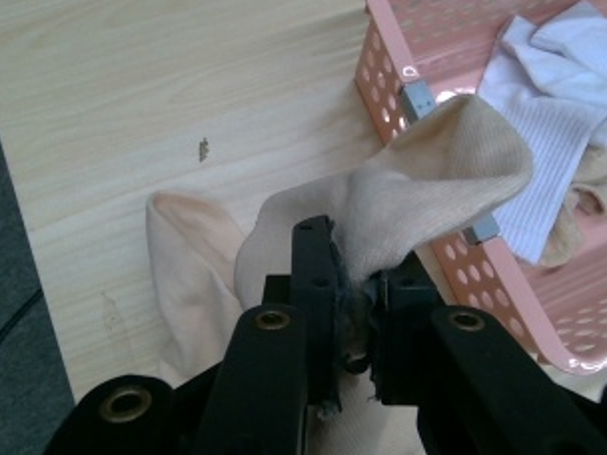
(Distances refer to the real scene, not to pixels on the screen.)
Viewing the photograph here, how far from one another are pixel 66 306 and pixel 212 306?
8.5cm

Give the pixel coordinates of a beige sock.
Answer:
(426, 180)

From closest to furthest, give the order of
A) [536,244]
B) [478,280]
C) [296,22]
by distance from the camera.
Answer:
[478,280] < [536,244] < [296,22]

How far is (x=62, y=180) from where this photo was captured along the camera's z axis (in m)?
0.259

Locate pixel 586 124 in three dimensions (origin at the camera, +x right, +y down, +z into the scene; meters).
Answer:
(0.166, -0.060, 0.252)

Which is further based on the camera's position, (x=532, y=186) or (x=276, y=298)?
(x=532, y=186)

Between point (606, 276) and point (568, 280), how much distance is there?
2.6 cm

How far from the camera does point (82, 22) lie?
0.940 ft

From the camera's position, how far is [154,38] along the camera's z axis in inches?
11.34

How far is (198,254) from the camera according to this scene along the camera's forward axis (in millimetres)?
243

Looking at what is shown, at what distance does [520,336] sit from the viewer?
0.207 meters

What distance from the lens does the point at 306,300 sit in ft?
0.267

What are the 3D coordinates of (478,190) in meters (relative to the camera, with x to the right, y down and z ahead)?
(0.039, -0.008, 0.097)

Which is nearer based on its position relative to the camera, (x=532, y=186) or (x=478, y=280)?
(x=478, y=280)

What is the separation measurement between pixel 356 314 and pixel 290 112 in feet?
0.698

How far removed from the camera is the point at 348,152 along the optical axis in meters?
0.280

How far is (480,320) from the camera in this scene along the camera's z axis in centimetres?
7.4

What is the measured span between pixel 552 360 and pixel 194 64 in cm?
26.1
